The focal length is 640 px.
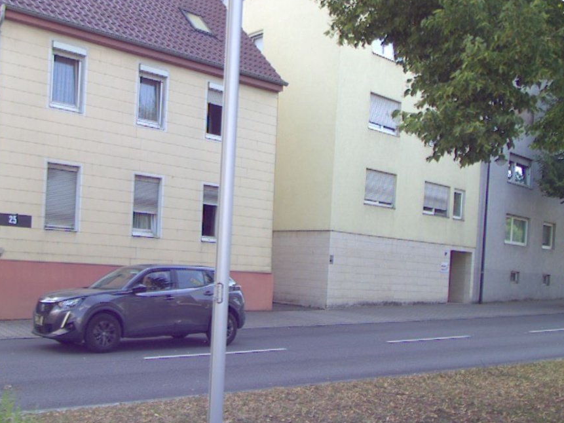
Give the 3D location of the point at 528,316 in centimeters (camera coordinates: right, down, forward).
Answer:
(775, 329, 2216)

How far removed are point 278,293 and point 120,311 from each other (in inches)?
525

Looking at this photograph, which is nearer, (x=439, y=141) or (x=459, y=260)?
(x=439, y=141)

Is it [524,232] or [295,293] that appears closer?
[295,293]

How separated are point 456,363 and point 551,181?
23.8 meters

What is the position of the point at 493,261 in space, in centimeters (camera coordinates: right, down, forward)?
(953, 230, 3183)

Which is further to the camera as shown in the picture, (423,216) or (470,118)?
(423,216)

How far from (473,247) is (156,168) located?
1753cm

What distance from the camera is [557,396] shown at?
7.11 meters

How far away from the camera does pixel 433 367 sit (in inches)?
359

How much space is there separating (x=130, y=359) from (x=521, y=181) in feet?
93.6

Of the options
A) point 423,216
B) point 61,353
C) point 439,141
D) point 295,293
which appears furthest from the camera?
point 423,216

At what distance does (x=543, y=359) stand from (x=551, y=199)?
28.4 metres

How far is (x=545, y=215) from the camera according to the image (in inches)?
1426

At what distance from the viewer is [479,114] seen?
6.47 m

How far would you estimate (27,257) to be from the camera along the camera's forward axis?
14.7 m

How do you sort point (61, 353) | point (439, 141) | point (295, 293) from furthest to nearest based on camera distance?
1. point (295, 293)
2. point (61, 353)
3. point (439, 141)

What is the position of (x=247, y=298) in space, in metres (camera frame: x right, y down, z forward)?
(-0.72, 1.70, 13.07)

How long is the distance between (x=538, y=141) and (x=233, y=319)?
6.03 m

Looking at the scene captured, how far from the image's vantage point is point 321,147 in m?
23.3

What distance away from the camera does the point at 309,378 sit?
7.74m

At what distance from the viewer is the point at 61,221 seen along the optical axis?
1557 centimetres

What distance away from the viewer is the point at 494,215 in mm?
31863
